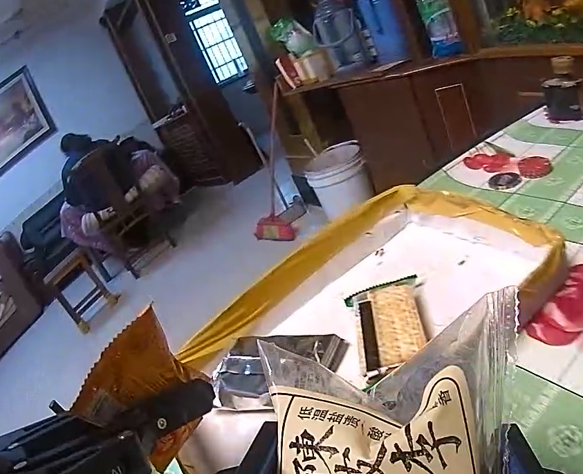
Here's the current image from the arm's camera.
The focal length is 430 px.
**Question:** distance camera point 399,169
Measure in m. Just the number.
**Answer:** 1.75

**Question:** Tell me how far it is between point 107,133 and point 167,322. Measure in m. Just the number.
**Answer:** 3.29

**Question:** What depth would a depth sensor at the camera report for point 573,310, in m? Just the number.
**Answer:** 0.24

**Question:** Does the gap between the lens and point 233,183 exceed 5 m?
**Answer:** No.

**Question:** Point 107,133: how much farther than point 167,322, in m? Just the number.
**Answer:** 2.35

